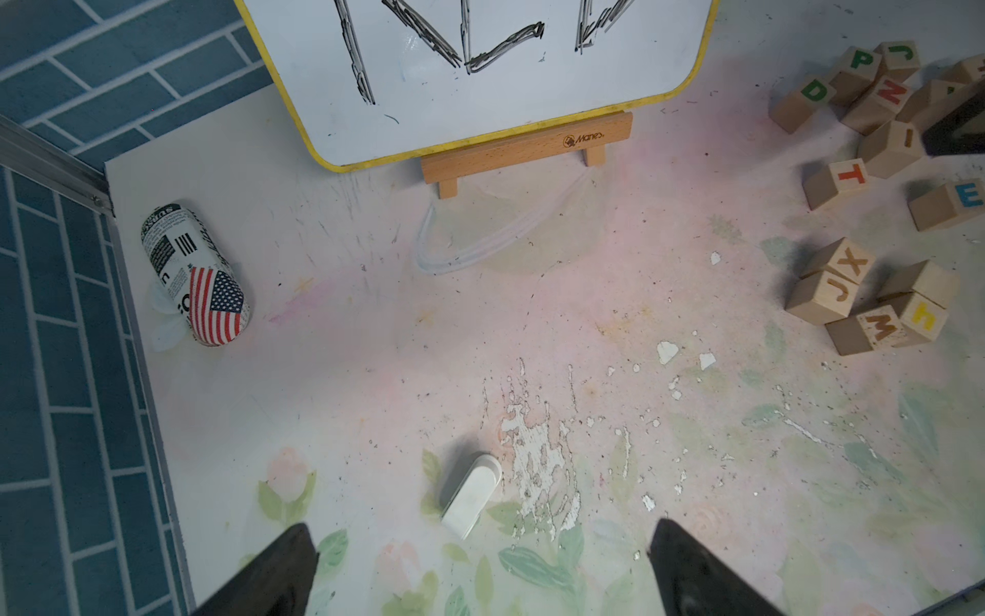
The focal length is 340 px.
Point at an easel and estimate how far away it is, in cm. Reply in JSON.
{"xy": [586, 135], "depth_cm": 30.7}
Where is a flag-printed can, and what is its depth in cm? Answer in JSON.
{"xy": [193, 270], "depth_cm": 33.7}
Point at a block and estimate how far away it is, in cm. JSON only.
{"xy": [822, 296], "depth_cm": 28.8}
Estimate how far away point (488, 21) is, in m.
0.26
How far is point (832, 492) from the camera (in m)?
0.29
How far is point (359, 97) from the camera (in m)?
0.28
